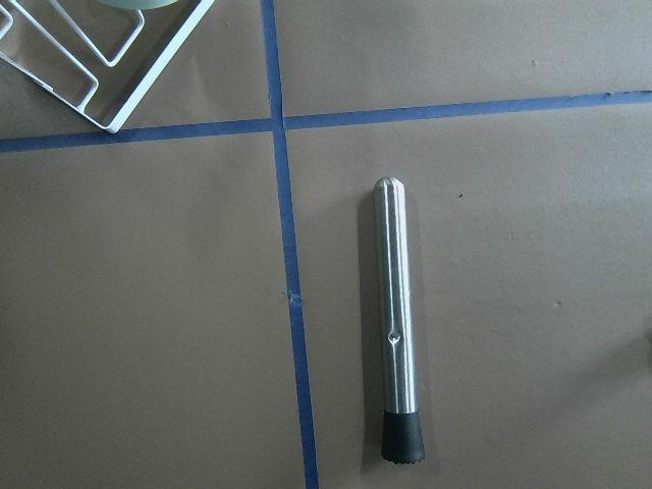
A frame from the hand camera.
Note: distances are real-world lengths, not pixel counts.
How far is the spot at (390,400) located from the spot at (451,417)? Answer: Approximately 5.7 cm.
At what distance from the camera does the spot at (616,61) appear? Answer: Approximately 37.8 cm.
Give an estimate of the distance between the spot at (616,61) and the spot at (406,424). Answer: Approximately 33.0 cm.
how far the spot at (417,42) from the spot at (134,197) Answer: Approximately 24.6 cm.
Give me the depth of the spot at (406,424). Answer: Approximately 34.1 cm.
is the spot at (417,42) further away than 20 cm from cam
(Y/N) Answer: Y.
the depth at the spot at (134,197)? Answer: Approximately 35.4 cm.
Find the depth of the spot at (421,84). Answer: Approximately 36.9 cm.
